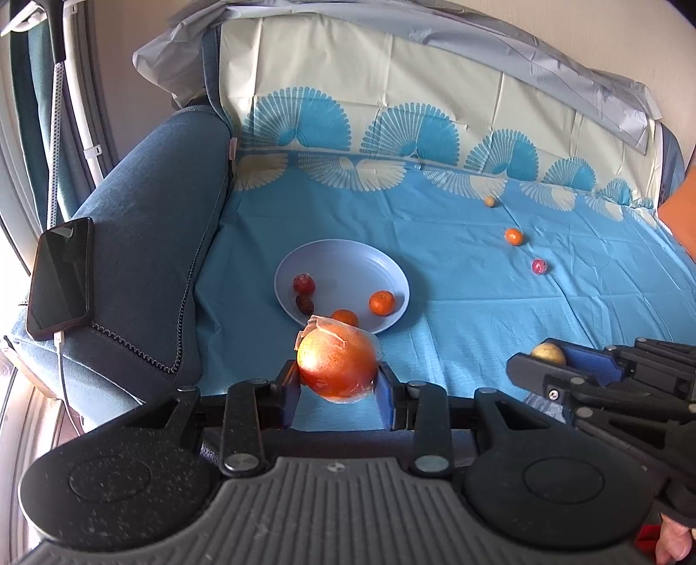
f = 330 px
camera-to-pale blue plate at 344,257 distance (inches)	21
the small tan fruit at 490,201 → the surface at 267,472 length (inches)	31
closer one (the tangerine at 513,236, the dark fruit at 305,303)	dark fruit
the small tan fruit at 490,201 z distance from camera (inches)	28
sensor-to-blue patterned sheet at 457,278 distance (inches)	21
